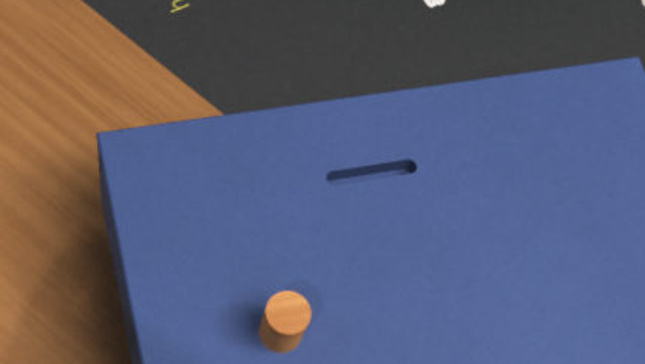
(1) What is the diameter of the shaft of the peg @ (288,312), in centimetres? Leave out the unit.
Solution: 1
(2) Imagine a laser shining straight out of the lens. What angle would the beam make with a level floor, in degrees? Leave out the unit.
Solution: 61
